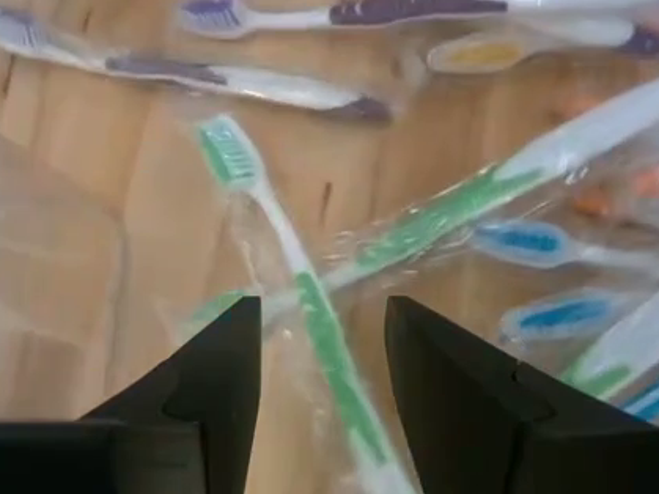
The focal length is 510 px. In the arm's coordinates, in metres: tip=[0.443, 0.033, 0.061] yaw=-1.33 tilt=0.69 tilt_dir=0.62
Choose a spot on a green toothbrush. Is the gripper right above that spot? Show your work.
Green toothbrush: pixel (323, 329)
Spot straight below the gripper: (373, 340)
Error right in the picture ~ -0.017 m
Error up in the picture ~ 0.004 m
Picture right, in the arm's axes = (cos(yaw), sin(yaw)) = (cos(-1.33), sin(-1.33)) = (0.238, -0.971)
Picture up, in the arm's axes = (-sin(yaw), cos(yaw)) = (0.971, 0.238)
Move = error right * picture right + error up * picture up = -0.017 * (0.238, -0.971) + 0.004 * (0.971, 0.238) = (0.000, 0.017) m
New position = tip + move = (0.443, 0.033) + (0.000, 0.017) = (0.443, 0.050) m
Length of the move = sqrt(0.000**2 + 0.017**2) = 0.017 m
Lined up (within 0.02 m)? 0.017 < 0.02, so yes
